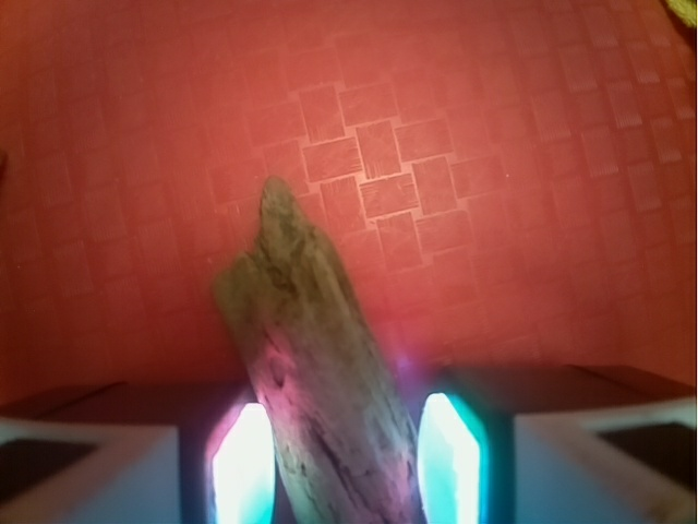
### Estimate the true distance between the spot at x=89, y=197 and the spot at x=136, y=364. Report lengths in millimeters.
Straight line: 33 millimeters.

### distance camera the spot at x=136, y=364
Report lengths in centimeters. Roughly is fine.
Estimated at 7 centimeters.

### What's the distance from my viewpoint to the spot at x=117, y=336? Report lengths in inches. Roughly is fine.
It's about 3 inches away.

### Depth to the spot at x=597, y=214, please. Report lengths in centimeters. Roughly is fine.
Around 7 centimeters.

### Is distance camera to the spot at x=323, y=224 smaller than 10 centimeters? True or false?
true

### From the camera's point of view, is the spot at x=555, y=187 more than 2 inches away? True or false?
true

